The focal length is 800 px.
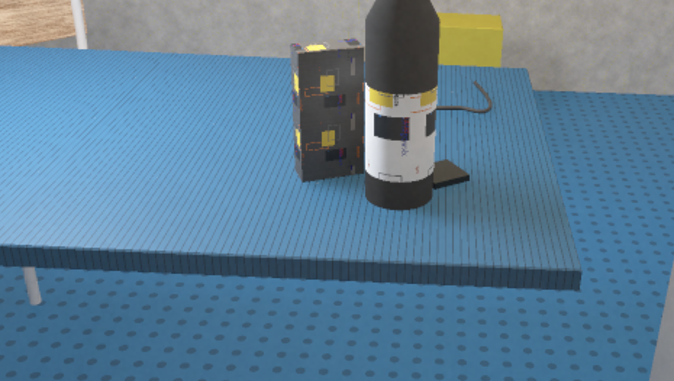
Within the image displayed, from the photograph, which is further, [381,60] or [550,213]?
[550,213]

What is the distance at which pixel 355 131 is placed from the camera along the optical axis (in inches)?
41.98

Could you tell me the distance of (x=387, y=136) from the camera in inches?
37.96

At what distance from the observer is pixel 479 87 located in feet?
4.529

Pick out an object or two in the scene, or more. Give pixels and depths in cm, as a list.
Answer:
- box (328,107): 104.0 cm
- bottle (400,89): 93.2 cm
- tile (448,174): 107.3 cm

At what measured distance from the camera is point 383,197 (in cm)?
100.5

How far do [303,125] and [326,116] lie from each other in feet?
0.105

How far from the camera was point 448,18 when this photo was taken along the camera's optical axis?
2880 millimetres

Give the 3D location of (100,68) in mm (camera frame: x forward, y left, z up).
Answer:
(1483, 416, 217)

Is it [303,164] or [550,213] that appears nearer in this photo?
[550,213]

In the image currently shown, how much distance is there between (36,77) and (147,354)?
0.851 m

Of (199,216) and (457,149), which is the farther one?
(457,149)

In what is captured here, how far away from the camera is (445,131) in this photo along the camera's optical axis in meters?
1.226

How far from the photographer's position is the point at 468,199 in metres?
1.030

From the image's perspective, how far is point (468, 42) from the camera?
280.5cm

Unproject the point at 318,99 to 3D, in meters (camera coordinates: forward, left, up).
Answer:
(1.030, 0.023, 0.117)

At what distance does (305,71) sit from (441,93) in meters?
0.423

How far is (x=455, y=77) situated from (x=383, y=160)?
1.691ft
